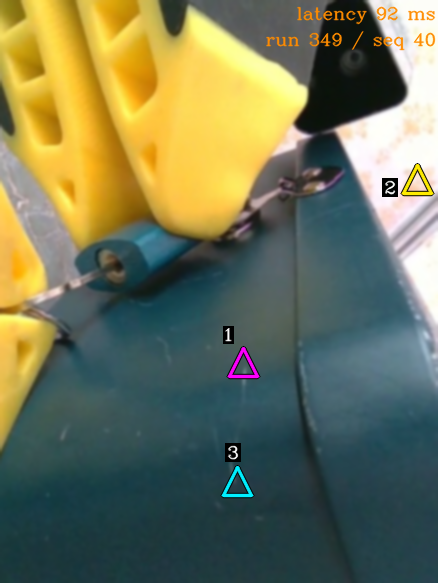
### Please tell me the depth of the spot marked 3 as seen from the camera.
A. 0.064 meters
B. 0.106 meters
A

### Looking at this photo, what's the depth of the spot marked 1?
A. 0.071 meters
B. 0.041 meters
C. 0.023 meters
A

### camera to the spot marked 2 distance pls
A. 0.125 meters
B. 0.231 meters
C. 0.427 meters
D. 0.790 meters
D

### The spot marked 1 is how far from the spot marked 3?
0.016 meters.

